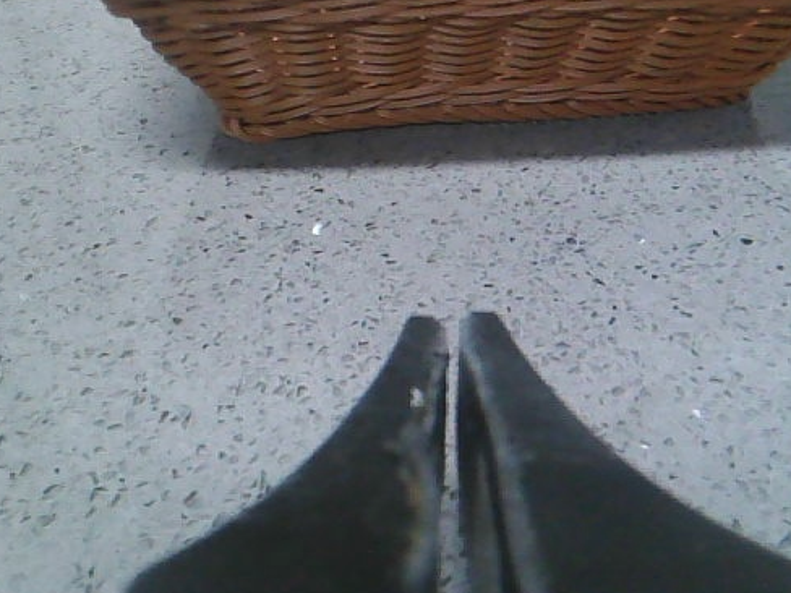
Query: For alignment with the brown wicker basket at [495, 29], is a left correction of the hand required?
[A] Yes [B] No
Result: B
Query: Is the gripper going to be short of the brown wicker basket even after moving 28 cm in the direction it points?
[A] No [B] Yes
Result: A
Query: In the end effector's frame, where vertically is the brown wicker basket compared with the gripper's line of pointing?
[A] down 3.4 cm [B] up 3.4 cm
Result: B
